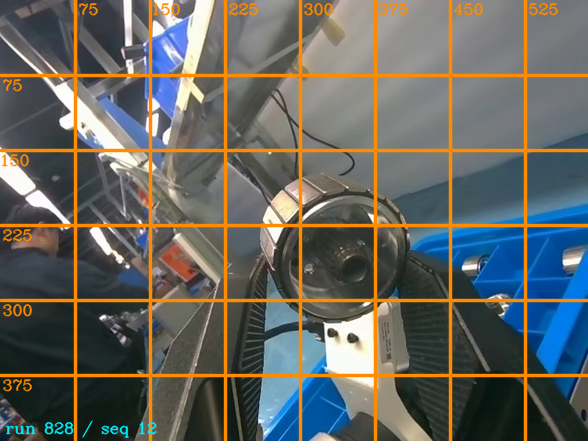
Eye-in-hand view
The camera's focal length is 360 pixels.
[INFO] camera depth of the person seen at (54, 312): 42.5 inches
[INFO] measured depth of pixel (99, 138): 33.5 inches
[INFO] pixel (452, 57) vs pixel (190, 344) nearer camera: Pixel (190, 344)
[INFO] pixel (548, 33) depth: 17.9 inches
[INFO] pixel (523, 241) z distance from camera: 13.8 inches
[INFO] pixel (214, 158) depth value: 36.0 inches
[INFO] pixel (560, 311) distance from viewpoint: 9.6 inches
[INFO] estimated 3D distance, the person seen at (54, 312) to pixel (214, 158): 27.2 inches
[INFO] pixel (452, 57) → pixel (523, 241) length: 13.8 inches
